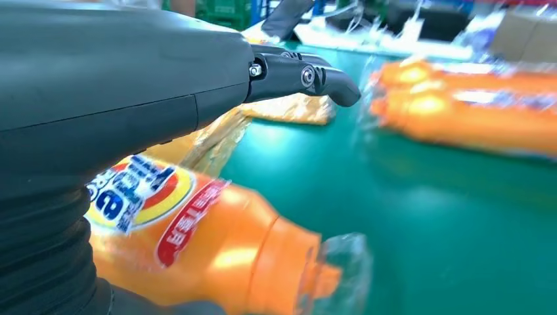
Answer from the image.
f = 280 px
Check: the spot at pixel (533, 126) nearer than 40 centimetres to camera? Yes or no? Yes.
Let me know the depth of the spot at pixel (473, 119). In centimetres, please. 30.6
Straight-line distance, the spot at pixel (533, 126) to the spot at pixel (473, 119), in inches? 2.3
